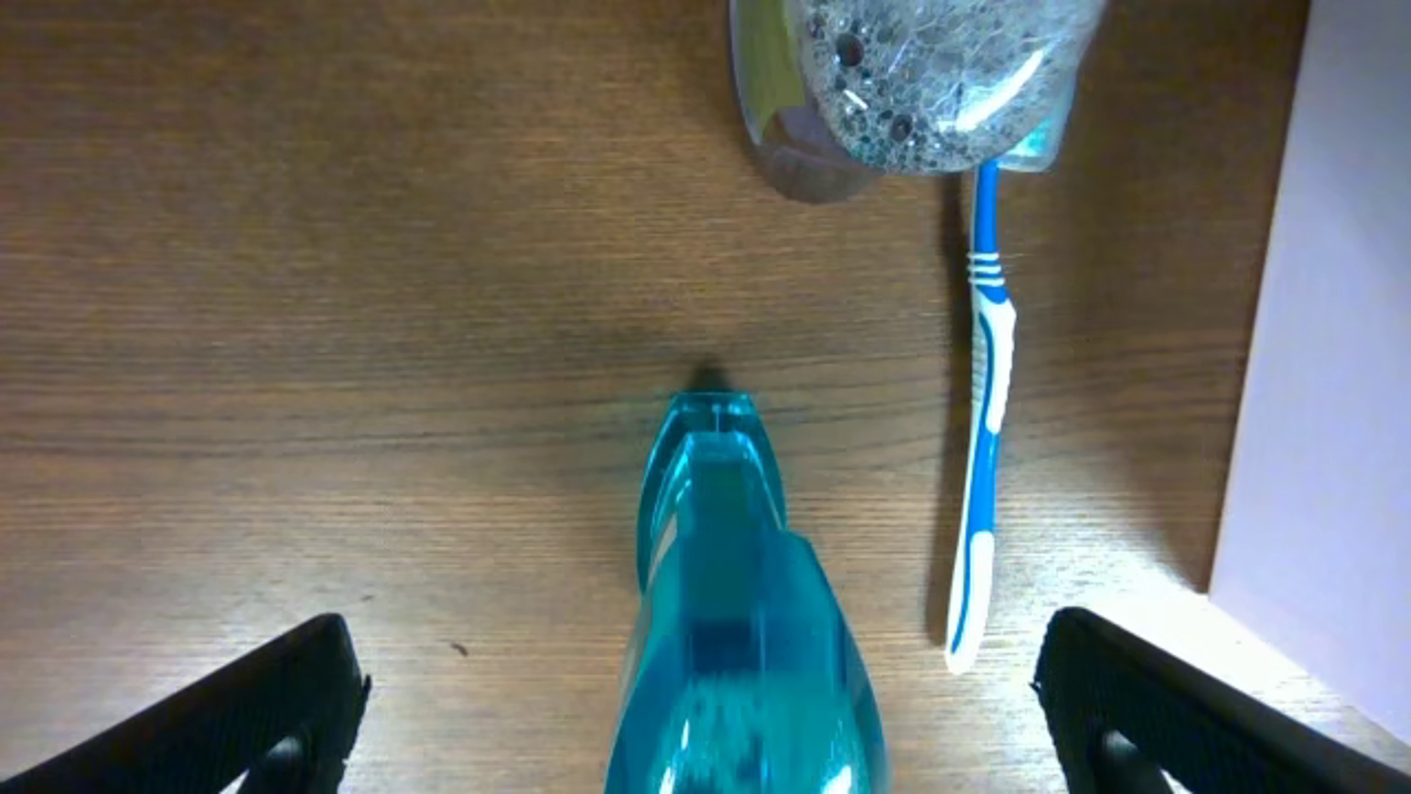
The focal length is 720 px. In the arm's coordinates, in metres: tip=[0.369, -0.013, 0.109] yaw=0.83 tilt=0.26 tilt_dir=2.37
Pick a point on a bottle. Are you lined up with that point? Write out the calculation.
Bottle: pixel (746, 717)
Going straight down, the gripper lands at: (701, 651)
Offset right in the picture ≈ 0.006 m
Offset up in the picture ≈ 0.000 m
Picture right, in the arm's axes = (cos(yaw), sin(yaw)) = (cos(0.83), sin(0.83)) = (0.675, 0.738)
Picture up, in the arm's axes = (-sin(yaw), cos(yaw)) = (-0.738, 0.675)
Move = offset right · picture right + offset up · picture up = 0.006 · (0.675, 0.738) + 0.000 · (-0.738, 0.675) = (0.004, 0.004) m
New position = tip + move = (0.369, -0.013) + (0.004, 0.004) = (0.373, -0.009) m
Distance to move = √(0.004² + 0.004²) = 0.006 m
Lined up (within 0.02 m)? 0.006 < 0.02, so yes
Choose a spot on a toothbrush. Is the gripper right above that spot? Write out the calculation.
Toothbrush: pixel (993, 342)
Going straight down, the gripper lands at: (701, 651)
Offset right in the picture ≈ 0.081 m
Offset up in the picture ≈ 0.028 m
Picture right, in the arm's axes = (cos(yaw), sin(yaw)) = (cos(0.83), sin(0.83)) = (0.675, 0.738)
Picture up, in the arm's axes = (-sin(yaw), cos(yaw)) = (-0.738, 0.675)
Move = offset right · picture right + offset up · picture up = 0.081 · (0.675, 0.738) + 0.028 · (-0.738, 0.675) = (0.034, 0.079) m
New position = tip + move = (0.369, -0.013) + (0.034, 0.079) = (0.403, 0.066) m
Distance to move = √(0.034² + 0.079²) = 0.086 m
Lined up (within 0.02 m)? 0.086 ≥ 0.02, so no
